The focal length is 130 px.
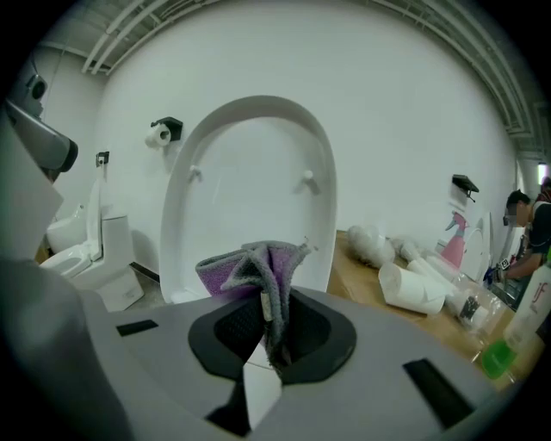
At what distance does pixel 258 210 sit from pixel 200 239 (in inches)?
6.37

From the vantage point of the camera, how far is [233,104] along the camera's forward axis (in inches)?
8.44

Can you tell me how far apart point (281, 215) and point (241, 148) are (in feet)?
0.542

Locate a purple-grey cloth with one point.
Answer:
(250, 269)

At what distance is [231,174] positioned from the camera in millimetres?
256

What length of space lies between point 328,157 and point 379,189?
44.4cm

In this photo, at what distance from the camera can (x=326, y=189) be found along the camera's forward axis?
21.0 centimetres

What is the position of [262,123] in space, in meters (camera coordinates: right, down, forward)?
(-0.031, -0.205, 0.233)

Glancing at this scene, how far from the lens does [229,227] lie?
26.2 cm

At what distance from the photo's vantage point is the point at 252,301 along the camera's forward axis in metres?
0.081

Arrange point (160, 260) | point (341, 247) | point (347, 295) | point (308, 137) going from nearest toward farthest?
point (347, 295) → point (308, 137) → point (160, 260) → point (341, 247)

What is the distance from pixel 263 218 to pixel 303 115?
8.12 inches

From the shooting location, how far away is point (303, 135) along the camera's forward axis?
0.714 ft

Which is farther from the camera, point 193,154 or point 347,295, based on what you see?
point 193,154

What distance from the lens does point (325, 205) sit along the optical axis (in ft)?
0.693

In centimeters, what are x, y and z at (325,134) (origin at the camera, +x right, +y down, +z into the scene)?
(7.7, -13.9, 17.8)

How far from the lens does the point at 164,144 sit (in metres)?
0.465

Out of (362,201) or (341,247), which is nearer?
(341,247)
